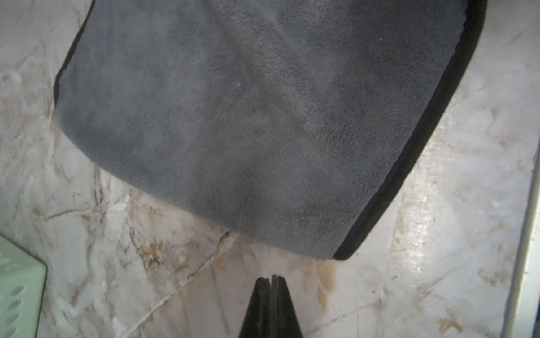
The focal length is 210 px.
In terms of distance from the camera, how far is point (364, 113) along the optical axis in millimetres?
133

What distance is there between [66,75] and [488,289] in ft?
1.22

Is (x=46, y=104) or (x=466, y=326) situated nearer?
(x=466, y=326)

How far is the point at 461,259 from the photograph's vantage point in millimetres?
119

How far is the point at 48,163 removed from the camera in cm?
21.7

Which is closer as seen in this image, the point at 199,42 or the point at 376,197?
the point at 376,197

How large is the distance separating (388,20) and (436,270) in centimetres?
14.6

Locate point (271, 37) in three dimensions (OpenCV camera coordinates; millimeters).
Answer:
(1, -88, 150)

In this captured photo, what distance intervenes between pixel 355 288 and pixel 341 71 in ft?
0.44

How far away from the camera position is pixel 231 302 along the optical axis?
0.525 ft

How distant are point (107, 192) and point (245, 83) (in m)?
0.16

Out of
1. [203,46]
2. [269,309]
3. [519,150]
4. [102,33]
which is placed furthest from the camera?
[102,33]

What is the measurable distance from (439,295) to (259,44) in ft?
0.63

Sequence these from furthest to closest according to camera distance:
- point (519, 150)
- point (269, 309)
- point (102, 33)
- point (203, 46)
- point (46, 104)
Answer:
point (46, 104), point (102, 33), point (203, 46), point (519, 150), point (269, 309)

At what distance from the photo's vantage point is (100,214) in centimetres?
19.8

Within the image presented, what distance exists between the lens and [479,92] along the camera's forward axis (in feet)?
0.38

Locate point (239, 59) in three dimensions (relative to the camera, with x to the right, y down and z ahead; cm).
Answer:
(-2.3, -7.7, 15.7)

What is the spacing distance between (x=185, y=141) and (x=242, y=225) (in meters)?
0.08

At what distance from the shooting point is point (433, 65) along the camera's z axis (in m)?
0.12

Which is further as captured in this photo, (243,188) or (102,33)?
(102,33)

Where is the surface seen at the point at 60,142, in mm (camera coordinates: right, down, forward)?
(-212, -26, 213)

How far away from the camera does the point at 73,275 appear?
0.683 ft

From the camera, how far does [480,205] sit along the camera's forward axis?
0.383 feet
